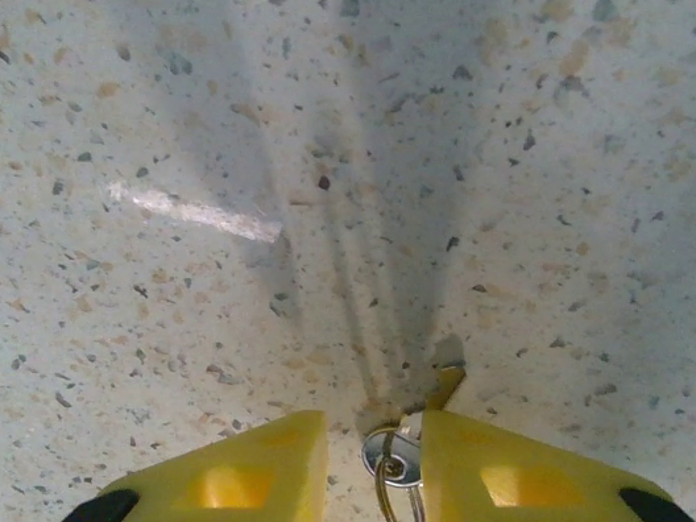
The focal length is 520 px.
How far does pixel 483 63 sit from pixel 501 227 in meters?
0.024

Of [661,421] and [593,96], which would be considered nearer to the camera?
[593,96]

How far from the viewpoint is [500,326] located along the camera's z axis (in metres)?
0.085

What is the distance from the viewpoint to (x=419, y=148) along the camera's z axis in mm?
75

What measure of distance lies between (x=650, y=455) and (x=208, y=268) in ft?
0.281

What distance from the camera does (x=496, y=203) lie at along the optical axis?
0.077 meters

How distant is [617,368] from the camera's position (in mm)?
85

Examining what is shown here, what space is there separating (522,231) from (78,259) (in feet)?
0.252

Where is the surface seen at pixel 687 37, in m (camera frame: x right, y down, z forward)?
(0.044, -0.029, 0.063)

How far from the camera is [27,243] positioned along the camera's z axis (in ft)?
0.309

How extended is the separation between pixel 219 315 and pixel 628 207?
7.0 centimetres

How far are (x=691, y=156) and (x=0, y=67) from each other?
0.104m

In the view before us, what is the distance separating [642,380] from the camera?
0.085m

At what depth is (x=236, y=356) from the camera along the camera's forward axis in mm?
97

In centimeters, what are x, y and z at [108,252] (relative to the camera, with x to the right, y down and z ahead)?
(-4.2, -0.2, 9.2)

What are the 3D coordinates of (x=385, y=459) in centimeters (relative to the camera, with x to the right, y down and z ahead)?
(0.7, 3.8, 9.9)

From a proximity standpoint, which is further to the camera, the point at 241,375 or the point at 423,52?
the point at 241,375

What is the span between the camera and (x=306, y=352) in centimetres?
9.4

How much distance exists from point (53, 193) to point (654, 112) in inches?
3.73

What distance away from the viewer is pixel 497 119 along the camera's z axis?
0.072 meters

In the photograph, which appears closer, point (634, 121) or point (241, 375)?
point (634, 121)
